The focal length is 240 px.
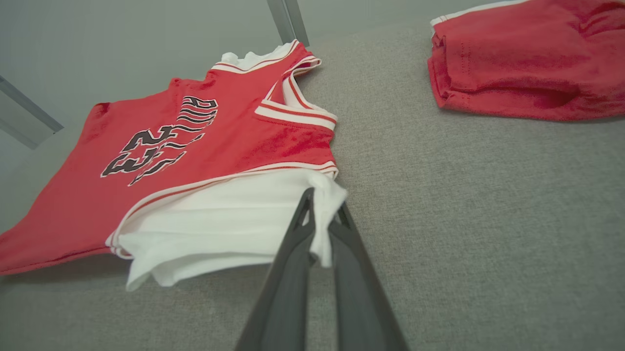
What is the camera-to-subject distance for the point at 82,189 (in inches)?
10.75

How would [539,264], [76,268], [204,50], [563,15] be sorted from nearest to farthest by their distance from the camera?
[539,264] → [563,15] → [76,268] → [204,50]

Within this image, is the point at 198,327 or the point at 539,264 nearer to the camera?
the point at 539,264

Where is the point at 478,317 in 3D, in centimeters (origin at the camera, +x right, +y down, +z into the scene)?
(9.3, 7.8, 12.8)

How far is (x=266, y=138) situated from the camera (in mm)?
224

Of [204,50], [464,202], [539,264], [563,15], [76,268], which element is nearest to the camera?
[539,264]

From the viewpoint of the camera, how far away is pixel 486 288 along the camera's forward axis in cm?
13.4

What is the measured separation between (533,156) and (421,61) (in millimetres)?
158

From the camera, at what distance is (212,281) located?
182mm

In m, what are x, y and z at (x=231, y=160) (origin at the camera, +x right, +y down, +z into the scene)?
(-0.073, -0.014, 0.224)

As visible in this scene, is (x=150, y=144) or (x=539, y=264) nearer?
(x=539, y=264)

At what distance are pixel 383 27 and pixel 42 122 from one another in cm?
127.6

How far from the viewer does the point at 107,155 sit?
30.5 cm

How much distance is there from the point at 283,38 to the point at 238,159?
1.963 feet

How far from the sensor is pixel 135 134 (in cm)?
31.7

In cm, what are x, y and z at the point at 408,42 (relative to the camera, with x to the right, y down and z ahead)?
(12.7, -17.1, 30.7)

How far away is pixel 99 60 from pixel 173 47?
0.873ft

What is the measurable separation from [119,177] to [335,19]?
64.2 centimetres

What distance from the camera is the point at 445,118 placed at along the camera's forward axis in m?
0.208

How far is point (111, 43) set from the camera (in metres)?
0.696

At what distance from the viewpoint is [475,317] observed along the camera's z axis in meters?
0.129

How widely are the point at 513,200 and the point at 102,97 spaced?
3.755 ft

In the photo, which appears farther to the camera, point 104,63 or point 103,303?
point 104,63
